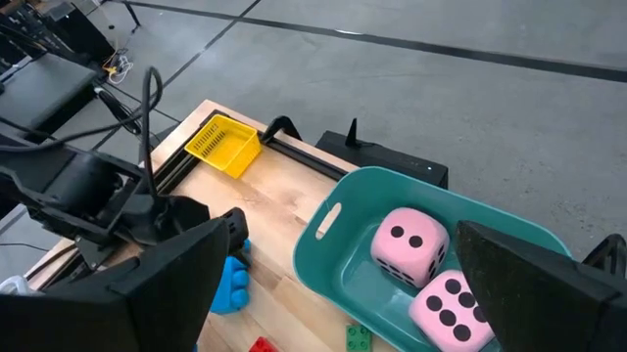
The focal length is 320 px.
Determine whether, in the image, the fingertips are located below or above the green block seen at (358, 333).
above
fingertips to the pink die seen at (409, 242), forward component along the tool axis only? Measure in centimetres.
about 25.6 cm
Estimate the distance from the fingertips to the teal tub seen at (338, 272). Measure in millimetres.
about 405 mm
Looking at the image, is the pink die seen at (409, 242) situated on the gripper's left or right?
right
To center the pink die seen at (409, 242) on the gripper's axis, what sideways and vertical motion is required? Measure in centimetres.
11.2 cm right, then 16.6 cm down
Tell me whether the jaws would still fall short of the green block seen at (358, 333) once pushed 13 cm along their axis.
yes
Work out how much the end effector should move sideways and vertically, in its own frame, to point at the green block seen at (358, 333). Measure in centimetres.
4.9 cm right, then 29.5 cm down
